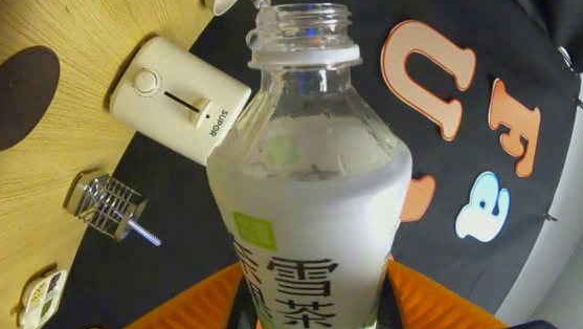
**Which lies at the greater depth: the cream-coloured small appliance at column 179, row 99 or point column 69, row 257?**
Point column 69, row 257

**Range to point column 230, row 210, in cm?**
Approx. 9 centimetres

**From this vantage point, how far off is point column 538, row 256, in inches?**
Approx. 49 inches

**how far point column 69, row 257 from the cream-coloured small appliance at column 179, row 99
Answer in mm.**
Approx. 479 millimetres

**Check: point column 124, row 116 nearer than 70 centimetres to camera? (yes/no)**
Yes

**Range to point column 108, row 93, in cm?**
Approx. 38 centimetres

